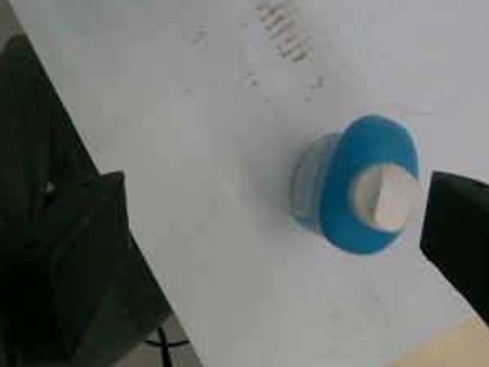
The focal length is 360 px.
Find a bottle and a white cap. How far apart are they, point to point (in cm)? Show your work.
Bottle: at (357, 187), depth: about 17.7 cm
White cap: at (385, 199), depth: about 16.7 cm
Offset across the image: about 1.1 cm
Depth offset = 17.7 - 16.7 = 1.0 cm
Straight-line distance = sqrt(offset across the image^2 + depth offset^2) = sqrt(1.1^2 + 1.0^2) = 1.5 cm
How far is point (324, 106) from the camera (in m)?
0.367
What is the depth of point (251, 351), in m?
0.362
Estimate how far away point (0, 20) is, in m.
1.071
